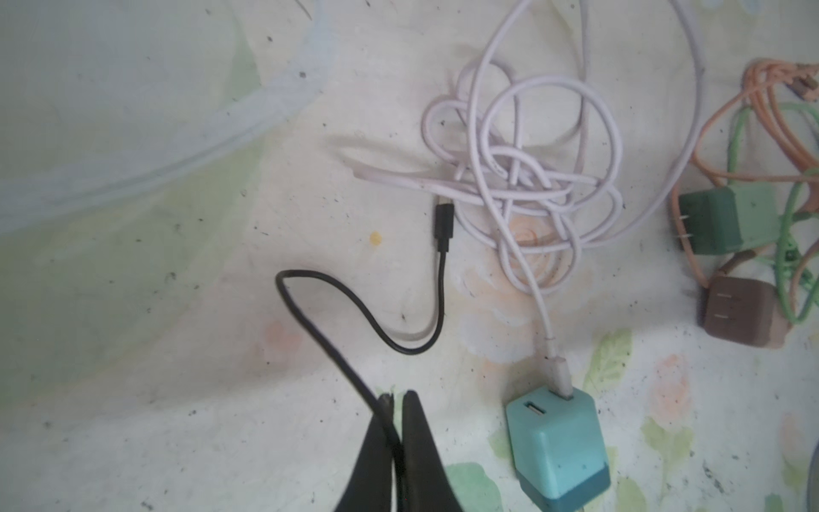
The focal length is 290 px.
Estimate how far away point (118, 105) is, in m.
0.113
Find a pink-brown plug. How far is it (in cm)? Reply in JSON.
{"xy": [740, 312], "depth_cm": 19.1}
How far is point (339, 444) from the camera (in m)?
0.131
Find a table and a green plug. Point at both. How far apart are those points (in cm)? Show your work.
Table: at (177, 400), depth: about 11.4 cm
Green plug: at (727, 220), depth: about 18.5 cm
Offset across the image: about 30.8 cm
Depth offset = 18.5 - 11.4 = 7.1 cm
Distance = sqrt(offset across the image^2 + depth offset^2) = sqrt(30.8^2 + 7.1^2) = 31.6 cm
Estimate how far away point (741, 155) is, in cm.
23.8
